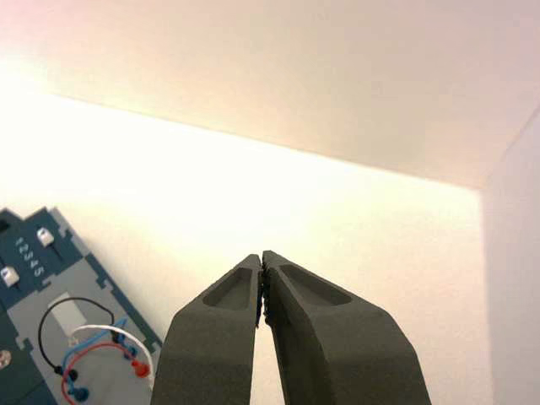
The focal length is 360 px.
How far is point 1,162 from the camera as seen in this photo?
0.632 m

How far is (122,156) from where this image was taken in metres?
0.655

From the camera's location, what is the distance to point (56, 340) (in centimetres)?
36.7

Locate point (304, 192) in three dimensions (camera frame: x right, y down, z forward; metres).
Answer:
(0.057, -0.017, 0.622)

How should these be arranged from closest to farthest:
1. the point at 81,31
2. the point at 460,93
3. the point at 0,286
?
the point at 0,286
the point at 460,93
the point at 81,31

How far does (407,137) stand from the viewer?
1.953 feet

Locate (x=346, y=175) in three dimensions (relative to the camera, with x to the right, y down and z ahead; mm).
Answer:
(133, -47, 649)

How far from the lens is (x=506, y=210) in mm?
532

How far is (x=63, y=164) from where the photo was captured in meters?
0.635

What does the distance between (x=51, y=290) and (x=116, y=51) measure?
0.428m

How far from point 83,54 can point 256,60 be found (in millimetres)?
341

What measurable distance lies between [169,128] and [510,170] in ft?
1.912

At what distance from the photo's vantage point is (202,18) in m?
0.526

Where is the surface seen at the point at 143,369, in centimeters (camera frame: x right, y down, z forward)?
(-12.8, 16.9, 35.4)

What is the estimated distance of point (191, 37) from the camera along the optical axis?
55.5cm

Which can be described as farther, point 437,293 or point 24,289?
point 437,293

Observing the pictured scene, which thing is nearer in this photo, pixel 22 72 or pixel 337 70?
pixel 337 70

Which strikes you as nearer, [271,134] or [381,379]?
[381,379]

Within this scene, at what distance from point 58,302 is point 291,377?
1.264 feet

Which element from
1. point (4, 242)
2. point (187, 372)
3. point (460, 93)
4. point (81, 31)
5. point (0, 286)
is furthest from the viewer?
point (81, 31)

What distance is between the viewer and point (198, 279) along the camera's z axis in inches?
20.26

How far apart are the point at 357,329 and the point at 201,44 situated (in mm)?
570

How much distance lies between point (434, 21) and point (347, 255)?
330 millimetres
